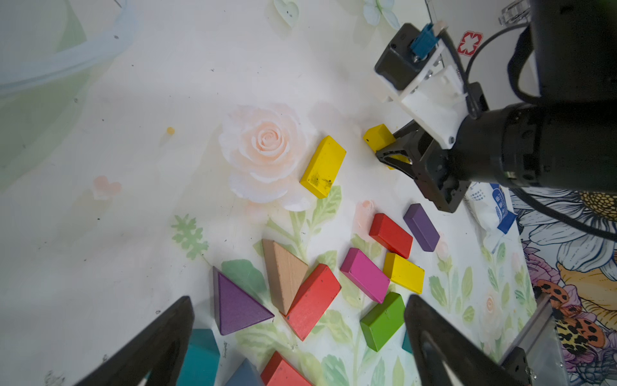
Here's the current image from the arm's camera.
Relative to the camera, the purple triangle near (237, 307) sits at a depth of 15.9 centimeters.
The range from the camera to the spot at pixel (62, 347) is 13.5 centimeters.
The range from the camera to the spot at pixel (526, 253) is 54.6 centimeters.
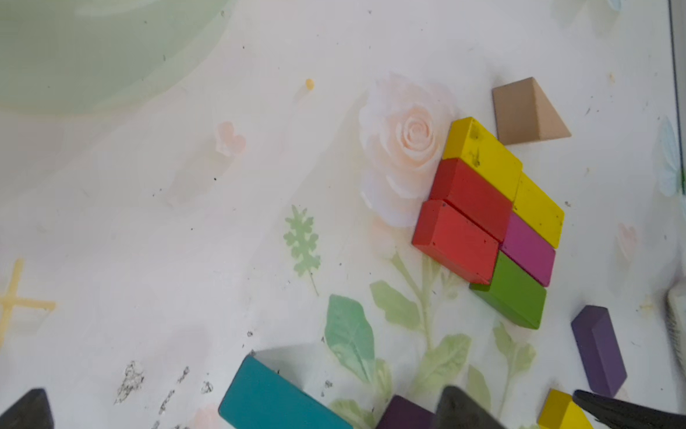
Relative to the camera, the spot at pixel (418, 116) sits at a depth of 28.1 centimeters.
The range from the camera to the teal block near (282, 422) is 18.3 centimeters.
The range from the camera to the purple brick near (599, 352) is 37.8 centimeters.
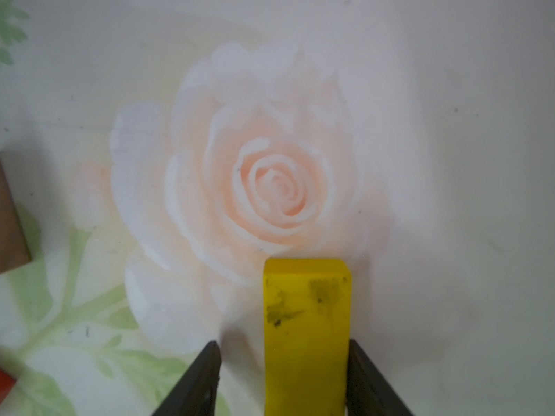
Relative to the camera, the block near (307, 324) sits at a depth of 8.1 centimeters.
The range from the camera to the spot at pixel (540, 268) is 9.0 centimeters.
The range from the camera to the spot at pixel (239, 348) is 9.9 centimeters.
